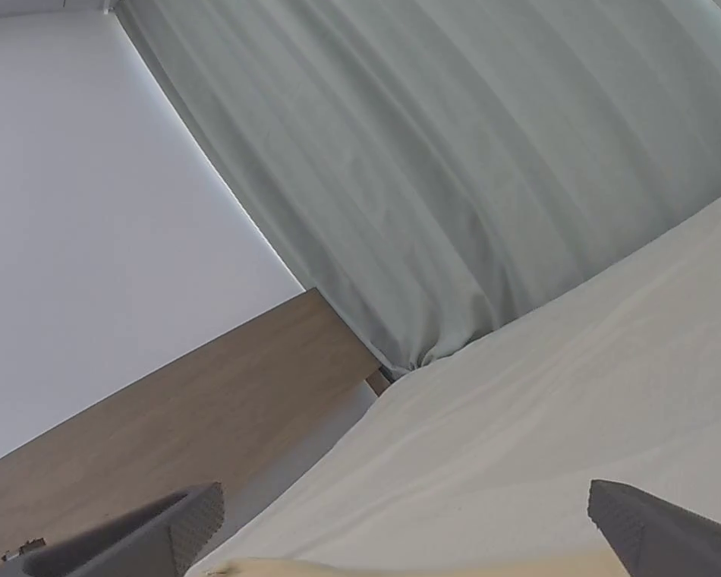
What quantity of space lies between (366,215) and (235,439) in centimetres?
78.0

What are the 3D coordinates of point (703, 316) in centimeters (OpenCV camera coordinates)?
(38.6, 3.2, 34.5)

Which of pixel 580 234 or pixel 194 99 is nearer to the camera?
pixel 580 234

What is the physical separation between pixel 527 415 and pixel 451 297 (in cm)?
70.9

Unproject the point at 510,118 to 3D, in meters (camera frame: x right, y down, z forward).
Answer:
(0.358, -0.414, 0.866)

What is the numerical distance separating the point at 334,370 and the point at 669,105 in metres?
1.223

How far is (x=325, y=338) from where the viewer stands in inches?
55.02

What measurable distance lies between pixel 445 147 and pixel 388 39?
0.341 metres

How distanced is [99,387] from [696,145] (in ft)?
5.324

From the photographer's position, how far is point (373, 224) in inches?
49.12

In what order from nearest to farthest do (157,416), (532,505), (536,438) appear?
(532,505), (536,438), (157,416)

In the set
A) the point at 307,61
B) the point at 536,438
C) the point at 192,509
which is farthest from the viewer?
the point at 307,61

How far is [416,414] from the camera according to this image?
2.829ft

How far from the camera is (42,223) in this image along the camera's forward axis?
3.720 feet

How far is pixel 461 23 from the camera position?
0.834 metres

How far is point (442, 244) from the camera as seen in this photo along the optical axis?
110.2 centimetres

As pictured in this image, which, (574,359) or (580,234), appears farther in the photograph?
(580,234)

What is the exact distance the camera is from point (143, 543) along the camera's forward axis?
0.064 m

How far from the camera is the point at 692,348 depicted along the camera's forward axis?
12.53 inches

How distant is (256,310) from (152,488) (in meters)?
0.687

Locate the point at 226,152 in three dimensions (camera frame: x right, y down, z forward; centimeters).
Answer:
(-54.0, -53.4, 149.7)

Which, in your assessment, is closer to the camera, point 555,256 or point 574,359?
point 574,359

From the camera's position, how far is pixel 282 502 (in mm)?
869
